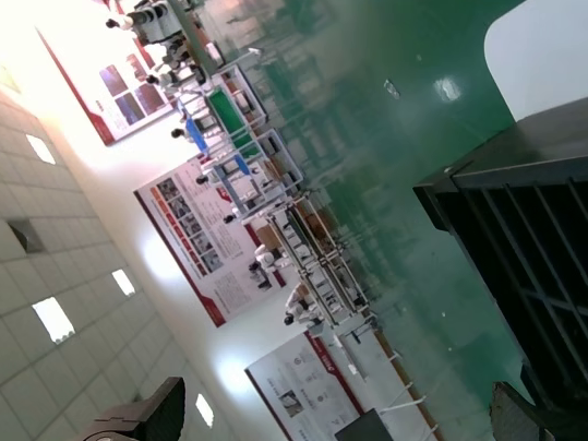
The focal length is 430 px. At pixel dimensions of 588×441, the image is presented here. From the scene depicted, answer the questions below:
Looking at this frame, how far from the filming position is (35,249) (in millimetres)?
5387

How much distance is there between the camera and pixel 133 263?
24.249ft

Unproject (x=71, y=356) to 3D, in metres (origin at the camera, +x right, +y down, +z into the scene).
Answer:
(-2.501, 1.527, 4.921)

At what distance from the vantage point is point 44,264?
537.9 centimetres

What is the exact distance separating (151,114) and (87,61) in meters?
1.288

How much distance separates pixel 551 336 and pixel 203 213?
22.765ft

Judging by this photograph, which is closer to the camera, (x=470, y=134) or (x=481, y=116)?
(x=481, y=116)

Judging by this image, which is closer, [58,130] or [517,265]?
[517,265]

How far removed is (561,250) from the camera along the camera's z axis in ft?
1.242

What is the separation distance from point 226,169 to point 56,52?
346.6 cm

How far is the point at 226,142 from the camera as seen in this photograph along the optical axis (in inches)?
242.51

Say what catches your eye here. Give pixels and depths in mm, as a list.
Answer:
- black container (571, 227): 343 mm

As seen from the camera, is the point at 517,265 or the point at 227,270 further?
the point at 227,270

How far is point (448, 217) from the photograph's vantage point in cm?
47.7

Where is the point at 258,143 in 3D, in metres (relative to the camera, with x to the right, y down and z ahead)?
(-0.499, -1.079, 5.991)

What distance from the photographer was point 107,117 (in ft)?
23.047

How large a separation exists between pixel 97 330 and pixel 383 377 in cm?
448.0

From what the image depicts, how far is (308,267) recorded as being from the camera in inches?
257.62
